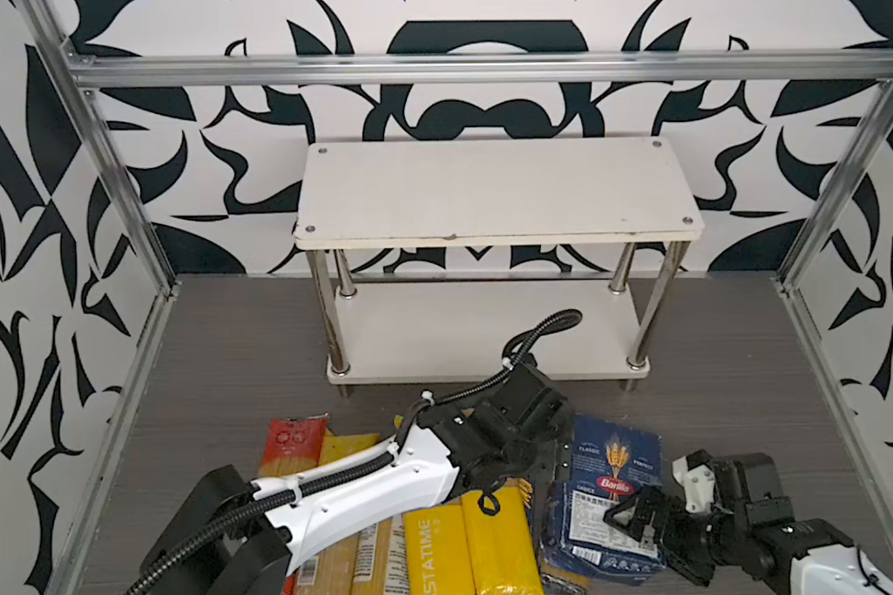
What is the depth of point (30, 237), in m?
0.890
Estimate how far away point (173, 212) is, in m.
1.167
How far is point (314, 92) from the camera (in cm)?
99.4
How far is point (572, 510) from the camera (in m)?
0.845
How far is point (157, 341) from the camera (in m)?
1.188
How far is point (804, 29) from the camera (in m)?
0.937
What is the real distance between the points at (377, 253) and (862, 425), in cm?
88.2
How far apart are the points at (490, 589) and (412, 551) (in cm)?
11.3
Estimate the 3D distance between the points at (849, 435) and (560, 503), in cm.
55.0
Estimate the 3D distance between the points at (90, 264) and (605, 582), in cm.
90.3
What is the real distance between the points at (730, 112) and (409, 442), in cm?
78.6
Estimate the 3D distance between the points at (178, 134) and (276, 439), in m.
0.507
